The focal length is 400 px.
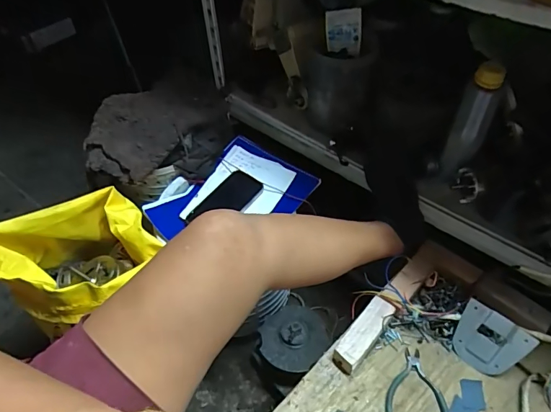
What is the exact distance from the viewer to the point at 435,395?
0.601 m

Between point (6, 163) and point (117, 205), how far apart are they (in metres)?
1.043

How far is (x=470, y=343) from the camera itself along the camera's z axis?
2.059ft

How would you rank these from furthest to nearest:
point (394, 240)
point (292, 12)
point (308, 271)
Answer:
point (292, 12) → point (394, 240) → point (308, 271)

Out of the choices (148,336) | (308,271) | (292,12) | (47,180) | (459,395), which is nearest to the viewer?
(148,336)

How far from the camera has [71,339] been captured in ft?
1.327

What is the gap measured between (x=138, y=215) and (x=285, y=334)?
396 mm

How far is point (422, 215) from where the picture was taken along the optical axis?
76.7 cm

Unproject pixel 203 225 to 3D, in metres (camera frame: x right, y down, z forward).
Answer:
(-0.080, 0.022, 0.444)

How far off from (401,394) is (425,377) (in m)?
0.048

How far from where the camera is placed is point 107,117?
88.3 cm

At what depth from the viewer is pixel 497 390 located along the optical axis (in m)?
0.603

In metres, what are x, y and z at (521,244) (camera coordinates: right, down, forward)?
(0.397, 0.062, 0.649)

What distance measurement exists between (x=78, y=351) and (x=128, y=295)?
70mm

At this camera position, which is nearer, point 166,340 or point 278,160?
point 166,340

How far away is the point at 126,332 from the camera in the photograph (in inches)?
15.97

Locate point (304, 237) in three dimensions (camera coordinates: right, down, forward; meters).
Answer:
(0.039, 0.041, 0.531)

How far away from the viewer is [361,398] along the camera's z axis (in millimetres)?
605

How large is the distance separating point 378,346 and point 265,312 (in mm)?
334

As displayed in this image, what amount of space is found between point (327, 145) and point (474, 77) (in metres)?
0.290

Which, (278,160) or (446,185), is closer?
(446,185)

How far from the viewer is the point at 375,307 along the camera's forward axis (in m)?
0.664

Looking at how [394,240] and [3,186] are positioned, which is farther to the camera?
[3,186]
